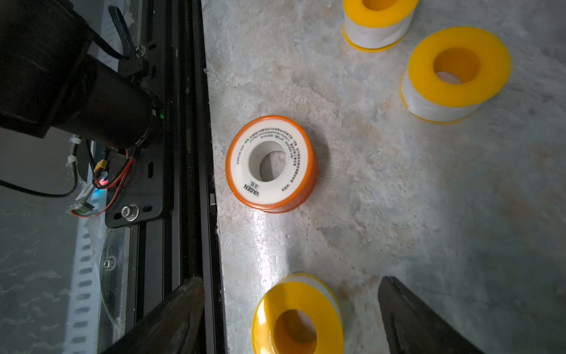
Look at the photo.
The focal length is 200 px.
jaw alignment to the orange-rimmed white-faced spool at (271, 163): left: 16 mm / up: 16 mm
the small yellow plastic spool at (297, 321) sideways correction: right: 6 mm
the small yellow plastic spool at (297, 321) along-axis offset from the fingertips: 18 mm
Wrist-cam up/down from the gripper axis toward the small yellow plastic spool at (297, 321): down
